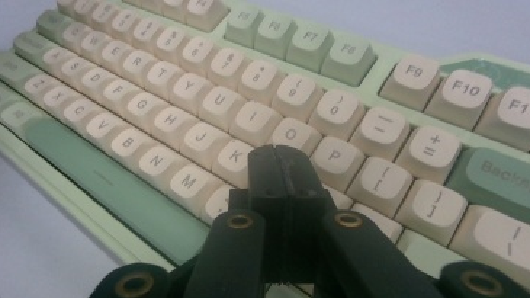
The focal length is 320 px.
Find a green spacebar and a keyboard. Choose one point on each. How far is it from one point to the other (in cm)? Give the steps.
Green spacebar: pixel (166, 226), depth ≈ 12.1 cm
Keyboard: pixel (129, 99), depth ≈ 15.2 cm
Gap across the image ≈ 6.2 cm
Depth gap = 15.2 - 12.1 = 3.1 cm
Total distance = √(gap across the image² + depth gap²) = √(6.2² + 3.1²) = 6.9 cm
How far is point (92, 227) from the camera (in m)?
0.132
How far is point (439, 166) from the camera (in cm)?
10.7
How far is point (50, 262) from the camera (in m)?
0.152
